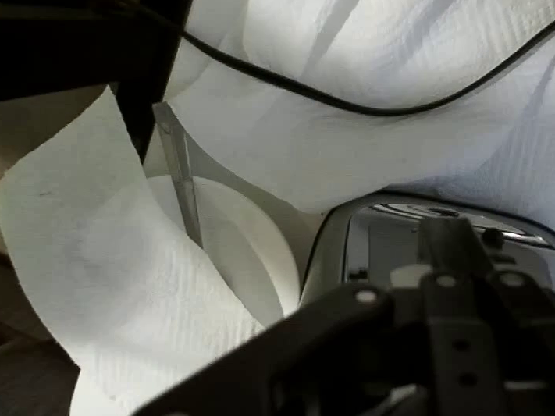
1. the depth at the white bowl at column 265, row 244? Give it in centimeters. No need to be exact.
43 cm.
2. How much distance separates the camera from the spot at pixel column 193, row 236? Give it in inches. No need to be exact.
17 in.
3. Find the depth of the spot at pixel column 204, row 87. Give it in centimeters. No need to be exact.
40 cm.
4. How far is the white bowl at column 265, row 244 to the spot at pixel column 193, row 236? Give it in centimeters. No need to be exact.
5 cm.
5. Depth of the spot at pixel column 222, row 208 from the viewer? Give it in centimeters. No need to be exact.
43 cm.
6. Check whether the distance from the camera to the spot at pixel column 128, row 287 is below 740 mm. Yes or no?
Yes.
